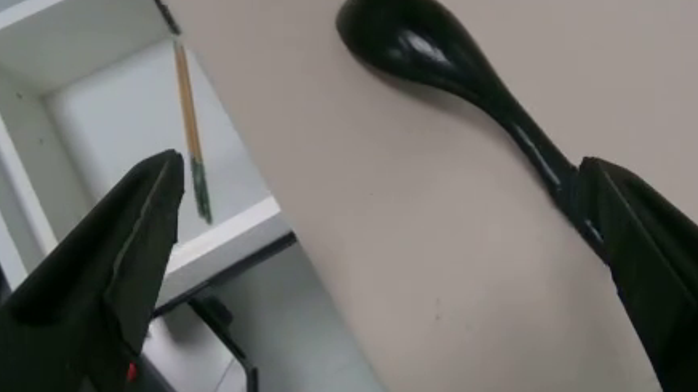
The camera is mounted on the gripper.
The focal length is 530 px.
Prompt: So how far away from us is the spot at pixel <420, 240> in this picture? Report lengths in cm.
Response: ~23.8 cm

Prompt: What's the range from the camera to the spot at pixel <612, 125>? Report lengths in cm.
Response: ~26.4 cm

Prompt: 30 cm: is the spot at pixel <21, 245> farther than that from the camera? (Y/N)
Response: Y

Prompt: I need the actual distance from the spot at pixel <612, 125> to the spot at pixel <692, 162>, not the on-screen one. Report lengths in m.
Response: ~0.043 m

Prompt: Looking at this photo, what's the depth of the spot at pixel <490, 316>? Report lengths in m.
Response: ~0.234 m

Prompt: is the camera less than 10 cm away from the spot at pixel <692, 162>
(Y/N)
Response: N

